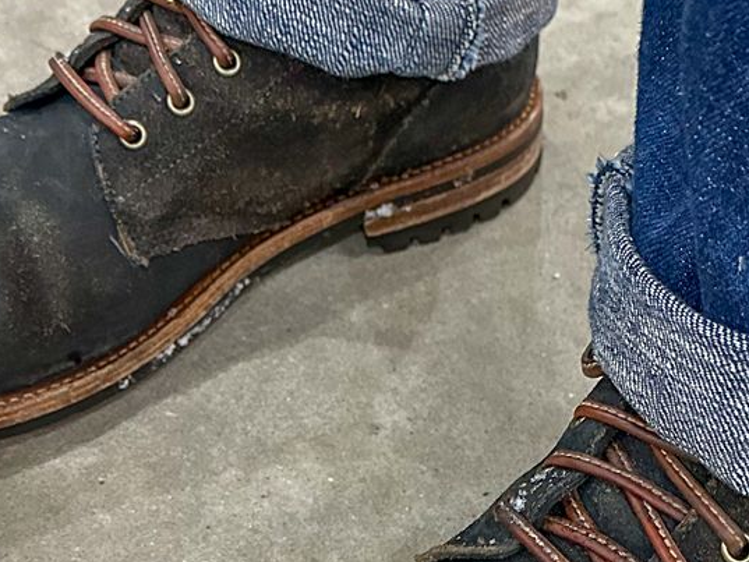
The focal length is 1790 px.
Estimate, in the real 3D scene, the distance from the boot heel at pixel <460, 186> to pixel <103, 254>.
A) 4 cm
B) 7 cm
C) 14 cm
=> C)
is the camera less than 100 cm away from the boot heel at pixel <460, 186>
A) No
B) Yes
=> B)
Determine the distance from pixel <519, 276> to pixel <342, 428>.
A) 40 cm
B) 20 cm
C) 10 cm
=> C)
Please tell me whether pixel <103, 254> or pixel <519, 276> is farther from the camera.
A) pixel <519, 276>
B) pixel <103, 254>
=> A)
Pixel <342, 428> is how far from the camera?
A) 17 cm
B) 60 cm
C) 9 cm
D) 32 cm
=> B)
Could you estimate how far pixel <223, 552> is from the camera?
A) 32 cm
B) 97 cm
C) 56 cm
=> C)
